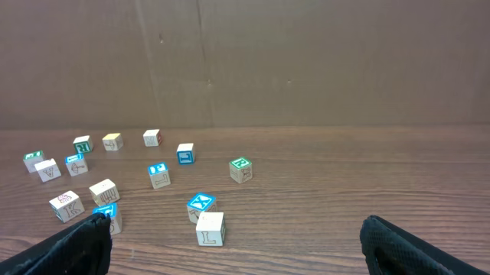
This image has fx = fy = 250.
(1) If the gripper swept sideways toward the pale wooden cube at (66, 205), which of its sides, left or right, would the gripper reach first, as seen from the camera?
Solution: right
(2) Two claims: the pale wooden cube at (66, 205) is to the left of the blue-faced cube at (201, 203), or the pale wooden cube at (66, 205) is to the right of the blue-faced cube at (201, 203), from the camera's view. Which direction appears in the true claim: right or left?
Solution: left
